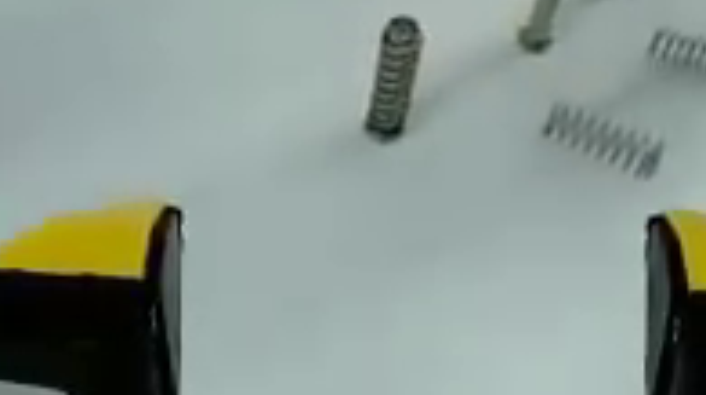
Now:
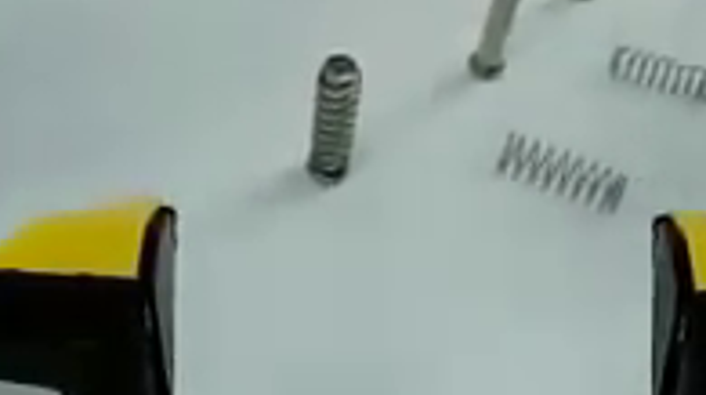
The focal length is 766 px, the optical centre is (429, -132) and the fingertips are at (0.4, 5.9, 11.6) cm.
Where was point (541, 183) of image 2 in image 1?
[583, 148]
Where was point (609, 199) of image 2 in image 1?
[646, 165]
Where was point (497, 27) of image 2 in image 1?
[546, 2]
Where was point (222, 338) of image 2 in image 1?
[272, 295]
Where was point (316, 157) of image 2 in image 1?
[374, 115]
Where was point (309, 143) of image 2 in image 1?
[368, 101]
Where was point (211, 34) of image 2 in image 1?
[271, 5]
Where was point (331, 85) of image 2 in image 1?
[394, 43]
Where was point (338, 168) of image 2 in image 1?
[395, 126]
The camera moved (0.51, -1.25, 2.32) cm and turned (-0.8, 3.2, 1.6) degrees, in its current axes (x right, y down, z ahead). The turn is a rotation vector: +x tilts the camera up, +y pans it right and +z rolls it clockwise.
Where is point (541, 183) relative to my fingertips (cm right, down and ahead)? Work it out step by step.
Match in image 1: (583, 148)
Lens distortion: too large to triangulate
Depth by eye ≈ 28.5 cm
Right of the camera ≈ 4.4 cm
Down from the camera ≈ 12.5 cm
From the fingertips = (right, down, depth) - fingertips = (4.4, 12.5, 28.5) - (0.4, 5.9, 11.6) = (4.0, 6.6, 16.9) cm
If I closed now, would that point be between the fingertips? no
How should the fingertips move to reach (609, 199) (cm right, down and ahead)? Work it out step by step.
Match in image 1: (646, 165)
Lens distortion: large, but it mostly cancels out here
Corrected for the turn = (646, 165) rotated by (0.8, -3.2, -1.6) degrees = (607, 143)
Shift in y = 143 - 199 = -56 px
Pixels from centre = 143 - (-132) = 275 px
Depth = (focal length · move down - pixels from centre · move ahead) / shift = (766 · (-1.25) - 275 · 2.32) / (-56) = (-957.5 - 638) / (-56) = -1595.5 / (-56) = 28.5 cm
Right of the camera ≈ 7.3 cm
Down from the camera ≈ 13.5 cm
From the fingertips = (right, down, depth) - fingertips = (7.3, 13.5, 28.5) - (0.4, 5.9, 11.6) = (6.9, 7.6, 16.9) cm
If I closed now, would that point be between the fingertips? no
